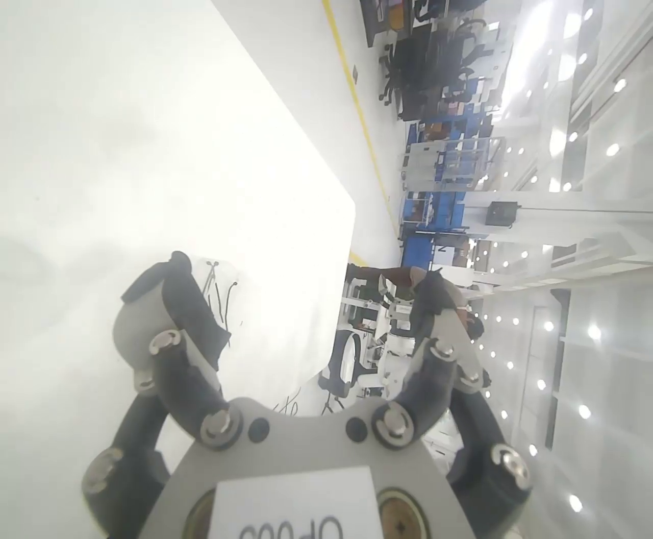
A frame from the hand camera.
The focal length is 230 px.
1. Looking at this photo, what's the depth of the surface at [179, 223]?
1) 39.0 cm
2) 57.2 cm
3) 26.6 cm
3) 26.6 cm
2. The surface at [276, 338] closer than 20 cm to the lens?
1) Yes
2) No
2) No
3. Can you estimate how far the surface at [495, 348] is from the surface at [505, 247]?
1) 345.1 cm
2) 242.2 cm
2) 242.2 cm
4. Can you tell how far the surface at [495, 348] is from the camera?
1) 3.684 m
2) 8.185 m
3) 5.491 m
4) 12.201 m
3) 5.491 m
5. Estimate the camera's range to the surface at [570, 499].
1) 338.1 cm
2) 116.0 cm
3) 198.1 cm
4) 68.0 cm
1) 338.1 cm
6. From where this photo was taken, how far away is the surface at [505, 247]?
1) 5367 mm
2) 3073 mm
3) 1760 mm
1) 5367 mm
